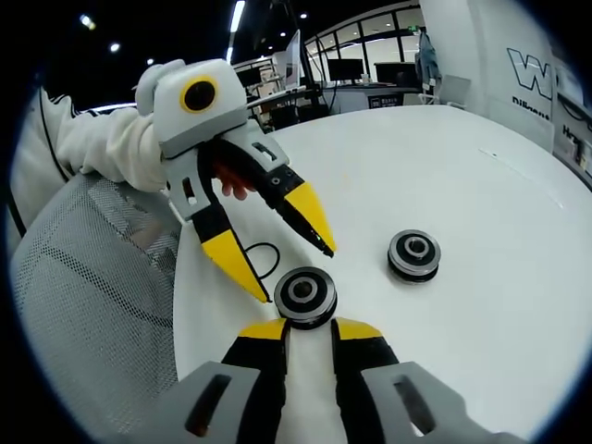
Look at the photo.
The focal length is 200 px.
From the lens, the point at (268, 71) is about 384.2 cm away.
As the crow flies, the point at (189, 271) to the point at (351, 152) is 30.2 cm.
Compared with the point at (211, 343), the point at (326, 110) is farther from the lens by 213.7 cm.
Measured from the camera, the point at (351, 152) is 31.4 cm away.
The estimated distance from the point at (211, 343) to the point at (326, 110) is 271.8 cm.
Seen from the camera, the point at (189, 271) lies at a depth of 18.2 cm.
